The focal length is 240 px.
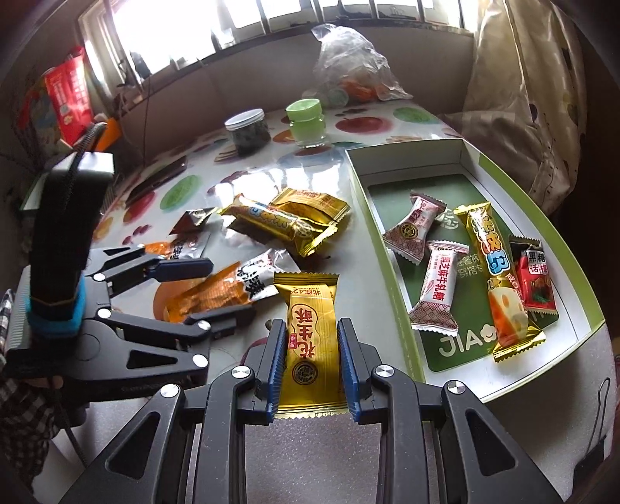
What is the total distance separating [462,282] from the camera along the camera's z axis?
0.473 ft

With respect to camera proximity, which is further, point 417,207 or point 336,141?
point 336,141

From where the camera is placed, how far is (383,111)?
37.7 centimetres

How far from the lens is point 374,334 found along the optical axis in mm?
146

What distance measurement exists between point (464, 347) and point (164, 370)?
0.166 metres

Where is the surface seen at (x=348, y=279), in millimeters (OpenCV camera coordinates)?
(29, 11, 176)

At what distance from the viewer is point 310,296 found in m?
0.123

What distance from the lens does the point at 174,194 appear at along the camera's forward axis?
1.124 ft

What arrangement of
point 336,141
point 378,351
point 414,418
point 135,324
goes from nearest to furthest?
point 414,418, point 135,324, point 378,351, point 336,141

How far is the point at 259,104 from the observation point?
0.526 metres

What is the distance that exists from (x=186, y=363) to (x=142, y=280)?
3.74 inches

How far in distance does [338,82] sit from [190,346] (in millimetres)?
526

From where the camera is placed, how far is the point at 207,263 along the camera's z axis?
197mm

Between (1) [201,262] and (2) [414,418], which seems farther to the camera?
(1) [201,262]

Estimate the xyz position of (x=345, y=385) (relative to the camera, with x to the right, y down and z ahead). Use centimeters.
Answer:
(1.4, 4.8, 8.5)

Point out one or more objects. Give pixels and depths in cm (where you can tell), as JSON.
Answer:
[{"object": "curtain", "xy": [523, 97]}, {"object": "white lid", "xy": [245, 118], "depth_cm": 33.1}, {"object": "green-lidded jar", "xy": [306, 122], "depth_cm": 30.3}, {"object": "clear plastic bag", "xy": [349, 66]}, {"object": "gold wrapped snack", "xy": [310, 330], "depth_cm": 11.0}]

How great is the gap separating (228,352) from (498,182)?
0.285m

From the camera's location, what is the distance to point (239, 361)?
0.506 feet
